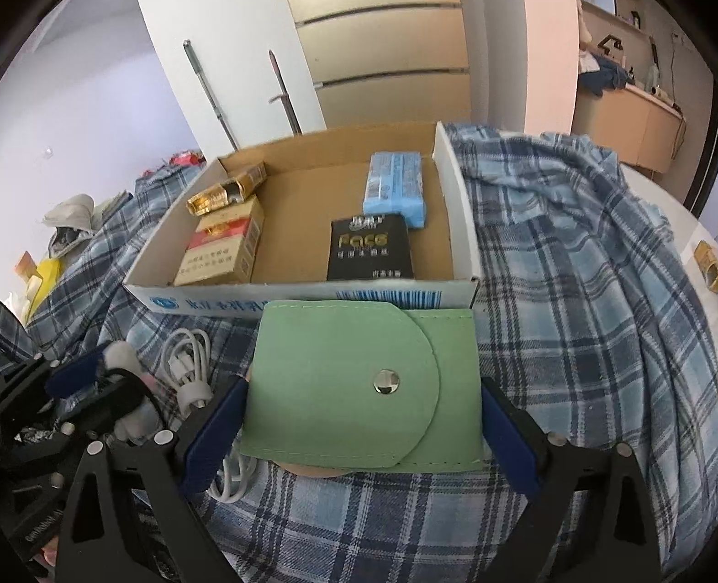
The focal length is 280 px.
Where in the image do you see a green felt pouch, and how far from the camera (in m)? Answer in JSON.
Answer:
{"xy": [331, 383], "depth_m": 0.103}

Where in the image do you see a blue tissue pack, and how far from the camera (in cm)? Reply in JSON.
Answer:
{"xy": [395, 187], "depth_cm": 18.4}

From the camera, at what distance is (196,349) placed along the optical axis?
0.15 metres

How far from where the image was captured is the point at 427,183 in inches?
8.73

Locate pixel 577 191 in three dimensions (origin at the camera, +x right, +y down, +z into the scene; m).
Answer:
(0.171, -0.080, 0.161)

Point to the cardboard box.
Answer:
(458,209)

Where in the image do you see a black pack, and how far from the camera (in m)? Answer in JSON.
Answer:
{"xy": [369, 250], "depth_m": 0.156}

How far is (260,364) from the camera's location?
4.32 inches

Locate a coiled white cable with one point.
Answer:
[185,360]

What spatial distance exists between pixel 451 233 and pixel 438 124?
11.5cm

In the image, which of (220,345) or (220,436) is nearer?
(220,436)

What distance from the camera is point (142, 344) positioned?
17.6cm

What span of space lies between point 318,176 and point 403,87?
762 millimetres

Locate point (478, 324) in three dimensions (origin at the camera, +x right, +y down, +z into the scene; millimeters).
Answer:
(65, 18, 142)

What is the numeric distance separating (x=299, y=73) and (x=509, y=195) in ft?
4.61

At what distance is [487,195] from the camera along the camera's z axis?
0.21 m

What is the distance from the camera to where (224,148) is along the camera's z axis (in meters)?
1.42

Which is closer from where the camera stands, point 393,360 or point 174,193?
point 393,360

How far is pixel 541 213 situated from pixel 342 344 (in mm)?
178

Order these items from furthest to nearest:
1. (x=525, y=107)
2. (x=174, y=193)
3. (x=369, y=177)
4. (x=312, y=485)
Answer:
(x=525, y=107)
(x=174, y=193)
(x=369, y=177)
(x=312, y=485)

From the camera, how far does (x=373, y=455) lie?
0.09 m

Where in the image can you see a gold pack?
[710, 265]

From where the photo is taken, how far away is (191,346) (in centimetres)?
16.1
